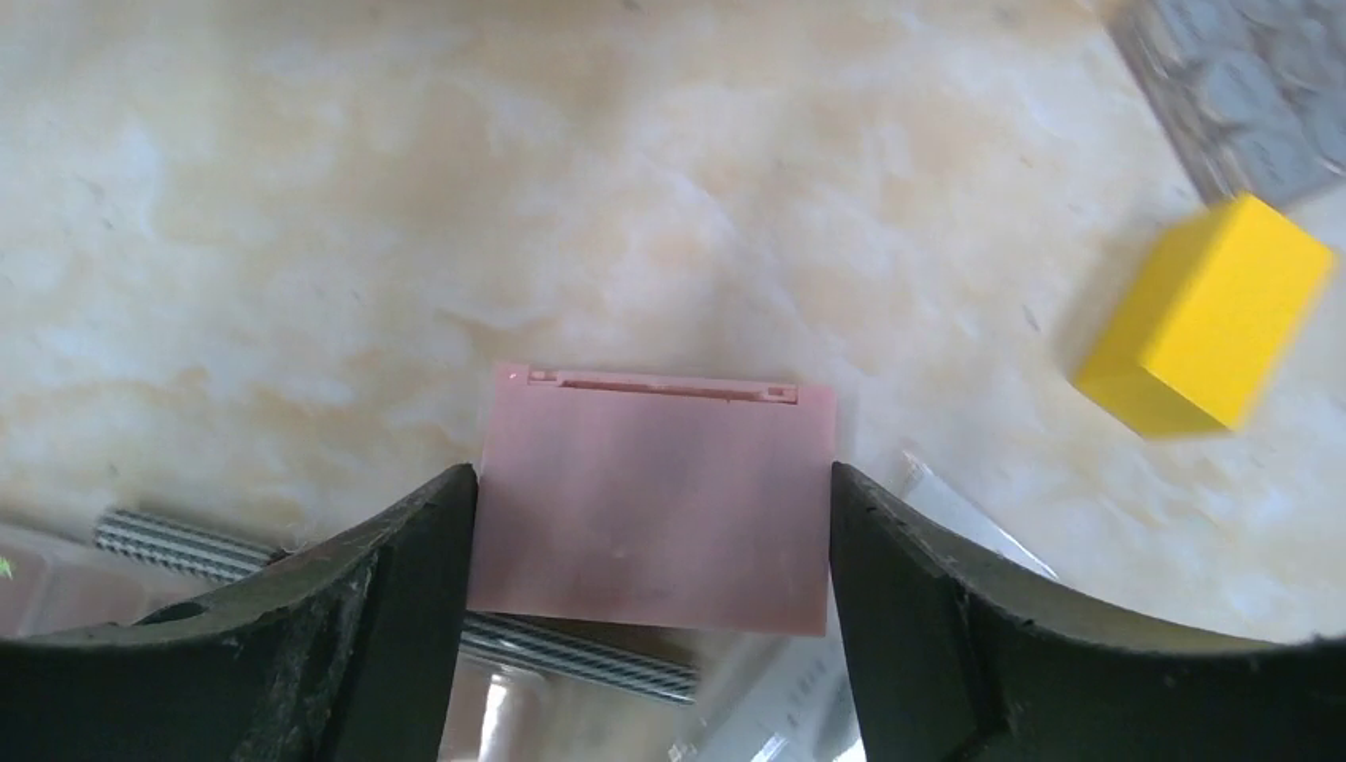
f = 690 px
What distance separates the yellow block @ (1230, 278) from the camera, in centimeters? 14.9 centimeters, roughly.
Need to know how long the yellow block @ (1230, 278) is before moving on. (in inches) About 2.2 inches, I think.
